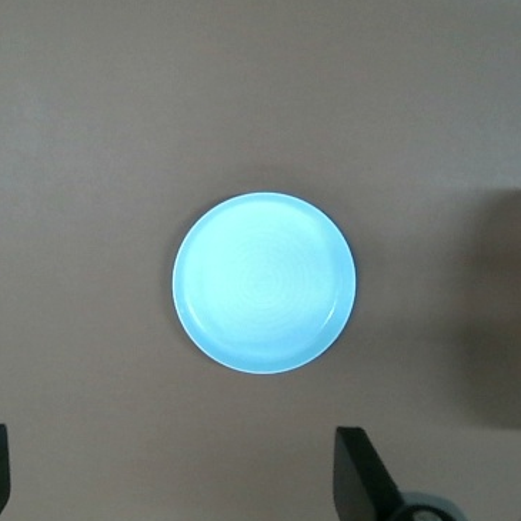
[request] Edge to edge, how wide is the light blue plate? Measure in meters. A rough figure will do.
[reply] I'd estimate 0.19 m.
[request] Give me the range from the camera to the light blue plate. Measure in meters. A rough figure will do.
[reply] It's about 0.58 m away.
